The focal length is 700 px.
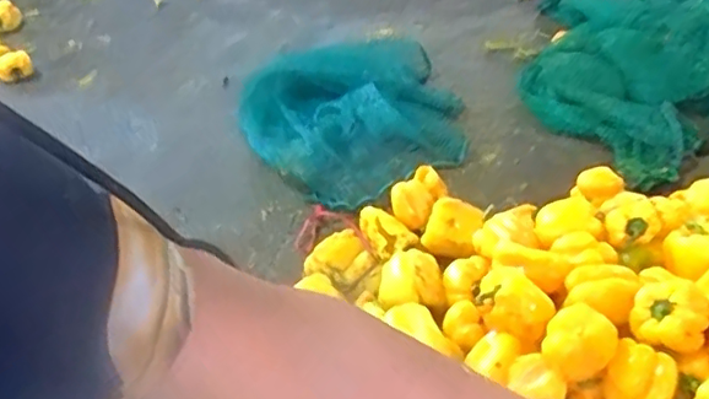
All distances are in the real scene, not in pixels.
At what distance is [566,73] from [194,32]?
117.9 cm

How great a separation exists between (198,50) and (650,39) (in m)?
1.303

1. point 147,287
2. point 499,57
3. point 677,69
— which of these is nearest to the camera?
point 147,287

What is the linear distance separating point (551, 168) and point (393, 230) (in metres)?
0.357

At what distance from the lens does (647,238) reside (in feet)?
3.152

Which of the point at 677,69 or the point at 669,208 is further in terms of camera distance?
the point at 677,69

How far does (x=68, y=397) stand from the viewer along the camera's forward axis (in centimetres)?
28.3

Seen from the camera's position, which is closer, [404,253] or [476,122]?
[404,253]

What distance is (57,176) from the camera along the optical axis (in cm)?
26.9

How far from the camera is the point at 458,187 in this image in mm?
1275

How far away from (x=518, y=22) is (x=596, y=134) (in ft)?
1.924

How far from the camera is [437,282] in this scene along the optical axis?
991 millimetres

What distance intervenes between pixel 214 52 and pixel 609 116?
1248 mm

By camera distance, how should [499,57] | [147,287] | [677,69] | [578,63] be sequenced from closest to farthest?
1. [147,287]
2. [677,69]
3. [578,63]
4. [499,57]

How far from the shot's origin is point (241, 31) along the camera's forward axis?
2.115 m

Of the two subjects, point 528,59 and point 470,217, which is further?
point 528,59

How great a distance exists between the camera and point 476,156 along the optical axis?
136.5 centimetres

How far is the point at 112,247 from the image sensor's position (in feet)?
0.877

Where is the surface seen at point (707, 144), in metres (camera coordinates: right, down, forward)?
(0.662, -0.104, 1.314)

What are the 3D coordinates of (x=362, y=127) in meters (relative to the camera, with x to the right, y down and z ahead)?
(0.016, -0.141, 1.363)

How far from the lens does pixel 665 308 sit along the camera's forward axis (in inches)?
31.20

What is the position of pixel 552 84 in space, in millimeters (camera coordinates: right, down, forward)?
(428, -249, 1513)

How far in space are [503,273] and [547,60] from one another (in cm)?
90.0
